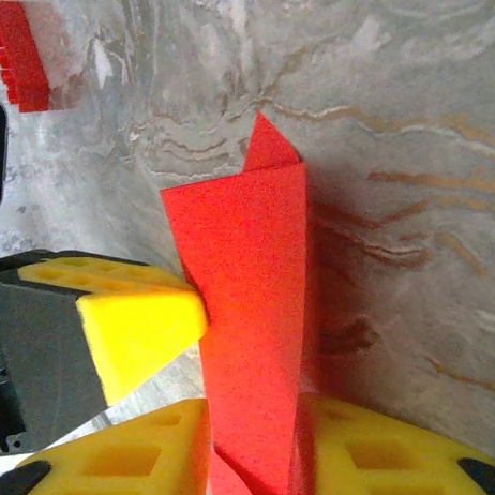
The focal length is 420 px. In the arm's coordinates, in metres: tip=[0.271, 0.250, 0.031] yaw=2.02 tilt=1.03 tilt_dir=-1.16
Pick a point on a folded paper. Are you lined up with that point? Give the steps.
Folded paper: pixel (254, 321)
Where the gripper would land, going straight down: (304, 392)
Gap right in the image ~ -0.021 m
Gap up in the image ~ 0.010 m
Image right, in the arm's axes = (cos(yaw), sin(yaw)) = (cos(2.02), sin(2.02)) = (-0.434, 0.901)
Image up, in the arm's axes = (-sin(yaw), cos(yaw)) = (-0.901, -0.434)
Move = gap right * image right + gap up * image up = -0.021 * (-0.434, 0.901) + 0.010 * (-0.901, -0.434) = (0.000, -0.023) m
New position = tip + move = (0.271, 0.250) + (0.000, -0.023) = (0.271, 0.227) m
Distance to move = sqrt(0.000**2 + (-0.023)**2) = 0.023 m
Lined up (within 0.02 m)? 0.023 >= 0.02, so no
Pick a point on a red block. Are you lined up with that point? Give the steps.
Red block: pixel (18, 55)
Where the gripper would land, going straight down: (304, 392)
Gap right in the image ~ -0.269 m
Gap up in the image ~ 0.085 m
Image right, in the arm's axes = (cos(yaw), sin(yaw)) = (cos(2.02), sin(2.02)) = (-0.434, 0.901)
Image up, in the arm's axes = (-sin(yaw), cos(yaw)) = (-0.901, -0.434)
Move = gap right * image right + gap up * image up = -0.269 * (-0.434, 0.901) + 0.085 * (-0.901, -0.434) = (0.040, -0.279) m
New position = tip + move = (0.271, 0.250) + (0.040, -0.279) = (0.311, -0.029) m
Distance to move = sqrt(0.040**2 + (-0.279)**2) = 0.282 m
Lined up (within 0.02 m)? 0.282 >= 0.02, so no
